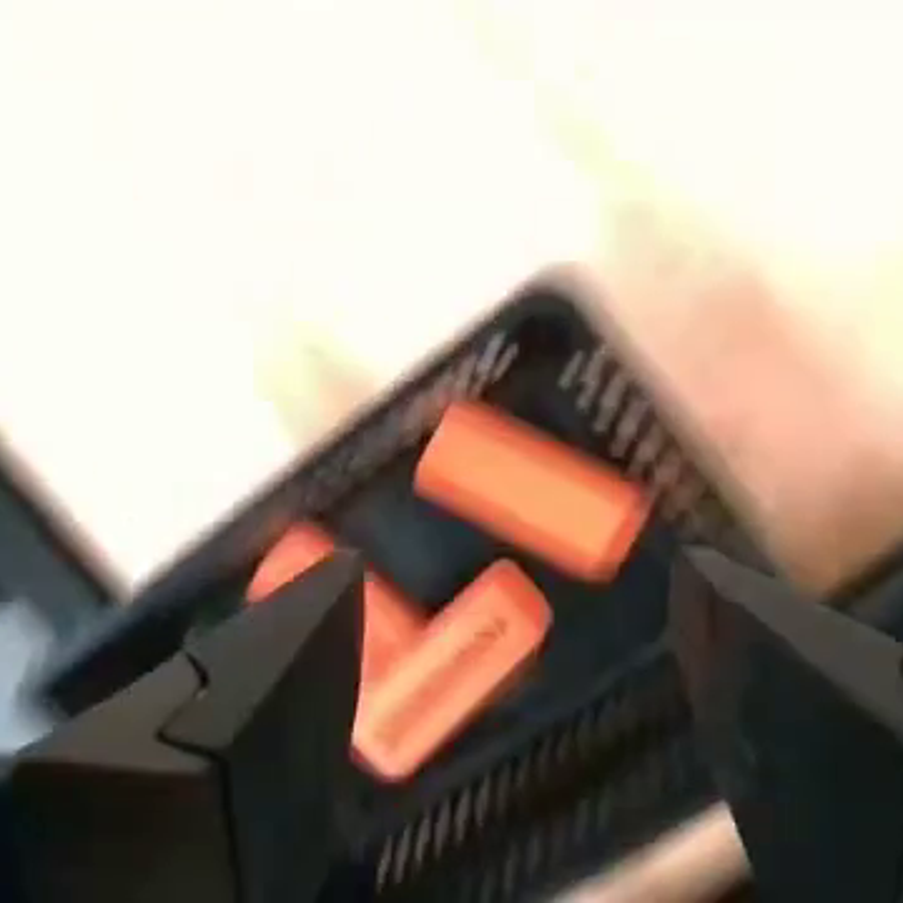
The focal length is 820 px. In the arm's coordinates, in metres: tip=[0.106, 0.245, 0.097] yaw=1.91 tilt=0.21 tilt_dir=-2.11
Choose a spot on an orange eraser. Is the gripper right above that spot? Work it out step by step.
Orange eraser: pixel (500, 475)
Spot straight below the gripper: (543, 464)
Error right in the picture ≈ -0.010 m
Error up in the picture ≈ -0.003 m
Picture right, in the arm's axes = (cos(yaw), sin(yaw)) = (cos(1.91), sin(1.91)) = (-0.333, 0.943)
Picture up, in the arm's axes = (-sin(yaw), cos(yaw)) = (-0.943, -0.333)
Move = error right × picture right + error up × picture up = -0.010 × (-0.333, 0.943) + (-0.003) × (-0.943, -0.333) = (0.006, -0.008) m
Goal = tip + move = (0.106, 0.245) + (0.006, -0.008) = (0.112, 0.237) m
Distance to move = √(0.006² + (-0.008)²) = 0.010 m
Lined up (within 0.02 m)? 0.010 < 0.02, so yes
